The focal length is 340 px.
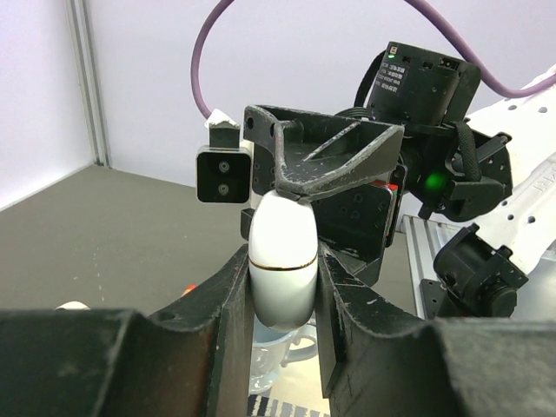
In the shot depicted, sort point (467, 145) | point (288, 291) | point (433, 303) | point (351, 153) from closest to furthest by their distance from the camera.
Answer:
point (288, 291)
point (351, 153)
point (467, 145)
point (433, 303)

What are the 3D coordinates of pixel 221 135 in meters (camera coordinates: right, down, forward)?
(-0.047, -0.056, 0.259)

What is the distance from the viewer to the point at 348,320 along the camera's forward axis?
0.238 ft

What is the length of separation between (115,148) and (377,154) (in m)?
0.81

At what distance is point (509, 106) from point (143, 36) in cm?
65.8

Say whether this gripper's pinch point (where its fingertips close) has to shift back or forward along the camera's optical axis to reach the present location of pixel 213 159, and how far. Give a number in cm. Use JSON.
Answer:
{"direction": "forward", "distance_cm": 10.2}

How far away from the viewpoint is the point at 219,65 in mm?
660

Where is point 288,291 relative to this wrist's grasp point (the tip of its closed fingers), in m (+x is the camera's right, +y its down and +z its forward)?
(0.001, 0.005, -0.049)

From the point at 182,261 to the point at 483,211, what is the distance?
0.41m

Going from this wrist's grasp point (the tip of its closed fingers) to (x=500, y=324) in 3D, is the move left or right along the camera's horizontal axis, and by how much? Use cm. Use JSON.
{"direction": "right", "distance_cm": 2.1}

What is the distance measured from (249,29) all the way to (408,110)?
484 millimetres

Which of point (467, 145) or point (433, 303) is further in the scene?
point (433, 303)

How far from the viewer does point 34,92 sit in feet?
2.06

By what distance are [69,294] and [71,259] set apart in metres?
0.08

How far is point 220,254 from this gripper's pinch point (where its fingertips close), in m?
0.42

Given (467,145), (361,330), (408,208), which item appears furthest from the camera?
(408,208)

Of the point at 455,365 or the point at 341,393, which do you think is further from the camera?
the point at 341,393

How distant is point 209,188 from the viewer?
260 millimetres

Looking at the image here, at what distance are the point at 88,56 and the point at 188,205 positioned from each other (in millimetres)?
389

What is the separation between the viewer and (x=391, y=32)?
0.56 metres

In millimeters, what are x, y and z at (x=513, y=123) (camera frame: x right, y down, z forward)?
(197, -72, 285)

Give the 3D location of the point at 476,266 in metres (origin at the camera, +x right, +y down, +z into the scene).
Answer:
(0.216, 0.064, 0.374)

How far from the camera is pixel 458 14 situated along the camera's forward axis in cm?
54.0

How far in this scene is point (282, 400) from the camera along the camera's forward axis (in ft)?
1.17

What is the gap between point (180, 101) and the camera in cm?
71.5

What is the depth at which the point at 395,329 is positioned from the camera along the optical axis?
0.214ft

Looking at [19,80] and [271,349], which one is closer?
[271,349]
